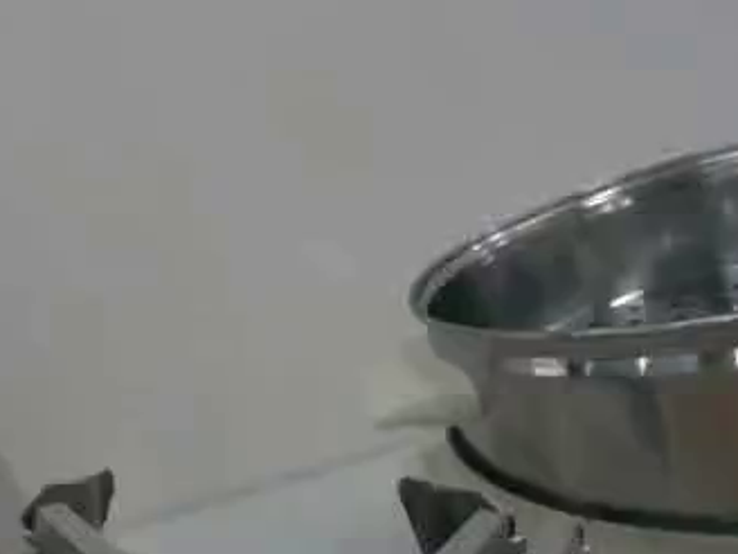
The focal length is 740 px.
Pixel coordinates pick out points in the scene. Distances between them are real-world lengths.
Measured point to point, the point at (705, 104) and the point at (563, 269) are 297 millimetres apart.
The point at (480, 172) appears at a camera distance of 699 millimetres.
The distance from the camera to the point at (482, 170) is 698 millimetres.
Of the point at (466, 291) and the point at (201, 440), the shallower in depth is the point at (466, 291).
